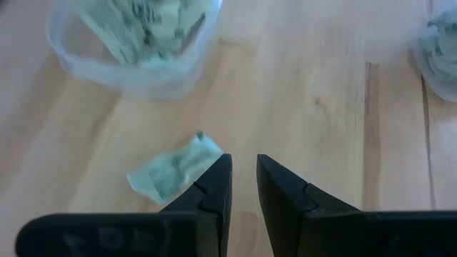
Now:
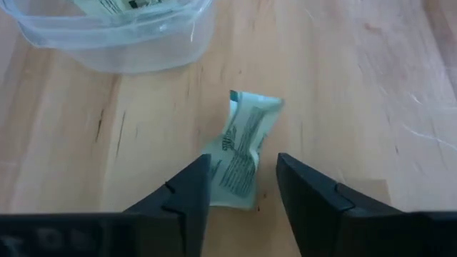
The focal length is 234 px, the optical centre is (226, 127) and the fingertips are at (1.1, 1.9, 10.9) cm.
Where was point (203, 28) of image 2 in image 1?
[189, 78]
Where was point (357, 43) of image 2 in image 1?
[306, 112]
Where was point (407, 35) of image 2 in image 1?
[344, 117]
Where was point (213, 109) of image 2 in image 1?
[183, 135]
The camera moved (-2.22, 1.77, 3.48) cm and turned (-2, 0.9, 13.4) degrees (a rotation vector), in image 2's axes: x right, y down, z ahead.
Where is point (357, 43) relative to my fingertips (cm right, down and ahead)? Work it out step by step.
In image 1: (306, 112)
Lens distortion: small
Without the rotation = (306, 112) rotated by (2, -0.9, -13.4) degrees = (296, 86)
Shift in x = 296 - 357 = -61 px
Pixels from centre = 296 - 226 = 70 px
Depth = (focal length * move right - pixels from centre * move ahead) / shift = (234 * (-2.22) - 70 * 3.48) / (-61) = (-519.48 - 243.6) / (-61) = -763.08 / (-61) = 12.5 cm
Right of the camera: about 7.1 cm
Down from the camera: about -4.6 cm
From the fingertips = (right, down, depth) - fingertips = (7.1, -4.6, 12.5) - (1.1, 1.9, 10.9) = (6.0, -6.5, 1.6) cm
Is that point where the fingertips would close? no
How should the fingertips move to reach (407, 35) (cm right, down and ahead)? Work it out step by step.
In image 1: (344, 117)
Lens distortion: small
Without the rotation = (344, 117) rotated by (2, -0.9, -13.4) degrees = (333, 82)
Shift in x = 333 - 407 = -74 px
Pixels from centre = 333 - 226 = 107 px
Depth = (focal length * move right - pixels from centre * move ahead) / shift = (234 * (-2.22) - 107 * 3.48) / (-74) = (-519.48 - 372.36) / (-74) = -891.84 / (-74) = 12.1 cm
Right of the camera = (x - centre x) * depth / focal length = (407 - 226) * 12.1 / 234 = 9.4 cm
Down from the camera = (y - centre y) * depth / focal length = (35 - 127) * 12.1 / 234 = -4.8 cm
From the fingertips = (right, down, depth) - fingertips = (9.4, -4.8, 12.1) - (1.1, 1.9, 10.9) = (8.3, -6.7, 1.2) cm
Is that point where the fingertips would close? no
